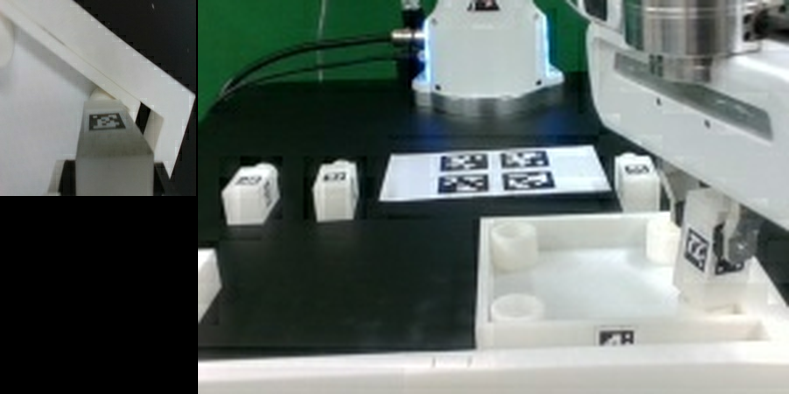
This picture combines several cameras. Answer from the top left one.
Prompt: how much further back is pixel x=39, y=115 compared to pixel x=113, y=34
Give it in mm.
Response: 39 mm.

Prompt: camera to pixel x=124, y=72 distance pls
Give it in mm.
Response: 114 mm.

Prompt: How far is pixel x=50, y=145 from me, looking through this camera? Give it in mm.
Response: 153 mm.

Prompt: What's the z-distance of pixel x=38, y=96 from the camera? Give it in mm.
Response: 146 mm.

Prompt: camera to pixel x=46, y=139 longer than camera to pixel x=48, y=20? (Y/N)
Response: Y.

